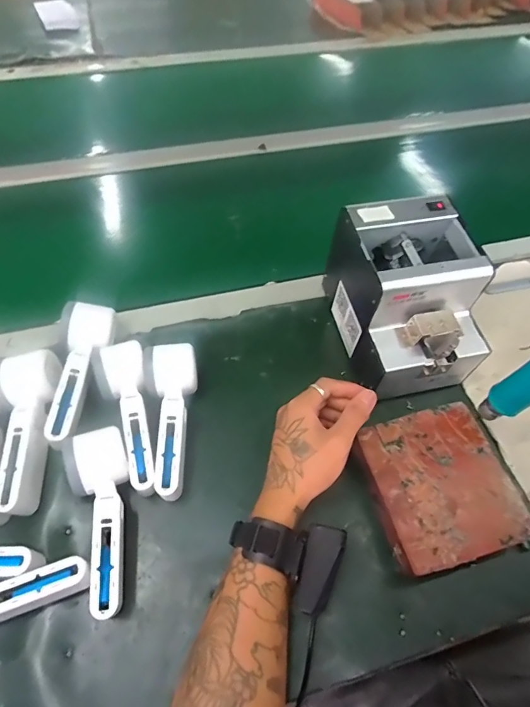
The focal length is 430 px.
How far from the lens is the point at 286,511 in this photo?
0.39m

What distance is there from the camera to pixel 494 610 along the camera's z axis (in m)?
0.41

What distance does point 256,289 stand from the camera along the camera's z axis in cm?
60.2

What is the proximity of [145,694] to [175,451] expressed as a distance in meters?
0.20

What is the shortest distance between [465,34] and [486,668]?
146.3 cm

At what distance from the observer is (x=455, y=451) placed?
0.45 m

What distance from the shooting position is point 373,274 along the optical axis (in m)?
0.43

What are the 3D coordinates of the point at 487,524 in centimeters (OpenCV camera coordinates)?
(20.9, 16.1, 40.9)

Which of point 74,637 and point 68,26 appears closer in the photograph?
point 74,637

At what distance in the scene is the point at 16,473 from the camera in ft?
1.36

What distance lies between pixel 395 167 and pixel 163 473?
80.4 centimetres

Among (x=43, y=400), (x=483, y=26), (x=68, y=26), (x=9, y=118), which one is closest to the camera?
(x=43, y=400)

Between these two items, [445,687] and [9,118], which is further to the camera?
[9,118]

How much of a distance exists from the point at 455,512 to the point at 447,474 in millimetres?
36

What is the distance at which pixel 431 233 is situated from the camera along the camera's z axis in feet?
1.60

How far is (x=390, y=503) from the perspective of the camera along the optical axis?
0.42 meters

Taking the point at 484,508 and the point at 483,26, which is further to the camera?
the point at 483,26

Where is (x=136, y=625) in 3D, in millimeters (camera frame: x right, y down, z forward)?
(-117, 248, 396)

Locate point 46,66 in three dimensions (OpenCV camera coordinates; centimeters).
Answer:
(-44.8, -58.8, 89.1)

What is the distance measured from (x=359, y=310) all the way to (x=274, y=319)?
0.406 feet

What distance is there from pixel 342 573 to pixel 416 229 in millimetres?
365

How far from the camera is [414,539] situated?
402 mm

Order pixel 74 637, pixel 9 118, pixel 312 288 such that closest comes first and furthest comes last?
pixel 74 637, pixel 312 288, pixel 9 118
